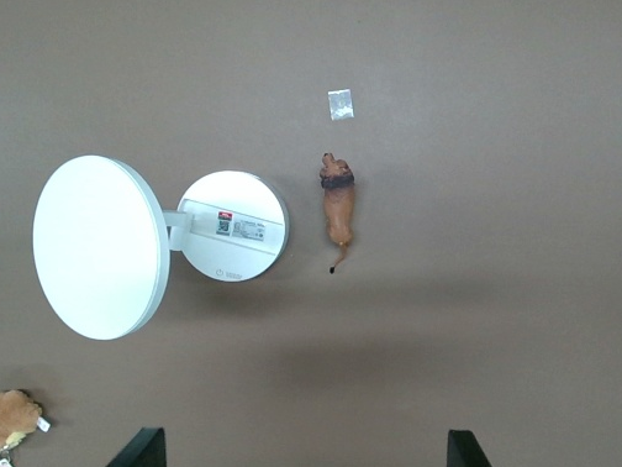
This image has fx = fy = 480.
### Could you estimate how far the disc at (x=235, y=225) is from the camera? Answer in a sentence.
The camera sees the disc at (x=235, y=225) at a depth of 51.7 cm.

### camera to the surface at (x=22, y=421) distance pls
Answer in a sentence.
Looking through the camera, the surface at (x=22, y=421) is about 56.1 cm away.

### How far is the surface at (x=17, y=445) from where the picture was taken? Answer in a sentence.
As far as I can tell, the surface at (x=17, y=445) is 59.2 cm from the camera.

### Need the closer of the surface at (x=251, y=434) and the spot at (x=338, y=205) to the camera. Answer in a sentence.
For the surface at (x=251, y=434) versus the spot at (x=338, y=205), closer to the camera is the spot at (x=338, y=205).

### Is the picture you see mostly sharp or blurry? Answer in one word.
Sharp

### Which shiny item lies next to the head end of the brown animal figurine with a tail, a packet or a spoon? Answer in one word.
Packet

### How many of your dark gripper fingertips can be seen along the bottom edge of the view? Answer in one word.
Two

